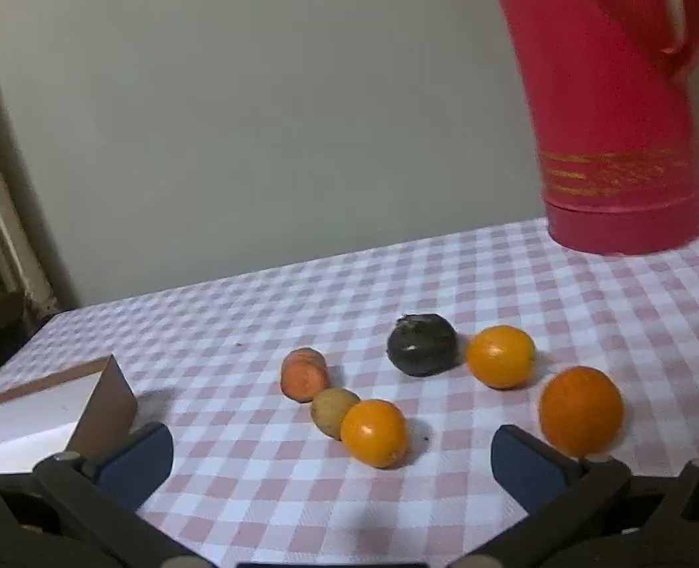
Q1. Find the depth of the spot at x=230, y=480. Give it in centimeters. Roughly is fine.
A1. about 24 cm

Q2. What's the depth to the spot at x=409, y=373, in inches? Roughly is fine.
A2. about 11 in

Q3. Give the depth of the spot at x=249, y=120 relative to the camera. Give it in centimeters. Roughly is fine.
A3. about 52 cm

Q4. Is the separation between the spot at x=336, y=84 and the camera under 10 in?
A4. no

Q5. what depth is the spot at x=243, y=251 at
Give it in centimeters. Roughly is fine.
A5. about 59 cm

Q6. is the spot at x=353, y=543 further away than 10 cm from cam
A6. yes

